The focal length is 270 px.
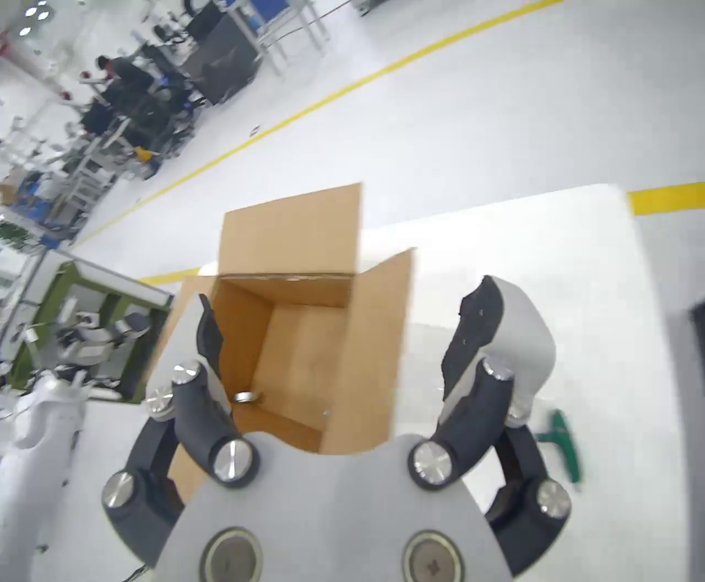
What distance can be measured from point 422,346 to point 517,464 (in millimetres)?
357

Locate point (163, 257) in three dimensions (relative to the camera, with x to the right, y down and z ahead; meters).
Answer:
(-1.712, -0.240, 2.495)

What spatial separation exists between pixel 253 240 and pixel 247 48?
3.959 meters

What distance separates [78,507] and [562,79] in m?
4.011

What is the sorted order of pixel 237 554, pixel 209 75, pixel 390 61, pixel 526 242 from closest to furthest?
1. pixel 237 554
2. pixel 526 242
3. pixel 390 61
4. pixel 209 75

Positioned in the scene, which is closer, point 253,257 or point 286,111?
point 253,257

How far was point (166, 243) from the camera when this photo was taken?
2.580 metres

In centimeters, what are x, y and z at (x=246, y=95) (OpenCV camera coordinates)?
(-121.5, -242.1, 327.9)

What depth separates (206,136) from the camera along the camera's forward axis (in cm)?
330.8

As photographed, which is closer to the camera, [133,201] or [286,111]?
[286,111]

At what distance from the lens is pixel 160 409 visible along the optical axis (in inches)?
2.88

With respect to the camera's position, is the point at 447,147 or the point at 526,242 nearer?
the point at 526,242

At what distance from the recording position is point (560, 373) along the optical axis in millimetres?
306

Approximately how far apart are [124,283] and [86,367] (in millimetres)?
1576

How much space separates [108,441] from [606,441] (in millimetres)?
2655

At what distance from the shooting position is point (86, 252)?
12.918ft

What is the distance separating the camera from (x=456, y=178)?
4.109 ft

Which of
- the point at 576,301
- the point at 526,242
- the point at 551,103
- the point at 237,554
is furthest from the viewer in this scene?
the point at 551,103

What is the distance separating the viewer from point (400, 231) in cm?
52.4

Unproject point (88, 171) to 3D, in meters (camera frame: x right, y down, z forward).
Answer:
(-4.108, -1.806, 4.018)

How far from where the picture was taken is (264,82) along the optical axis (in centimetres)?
312.8

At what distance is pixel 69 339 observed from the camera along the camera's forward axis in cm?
40.9

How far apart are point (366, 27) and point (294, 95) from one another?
100.5 centimetres
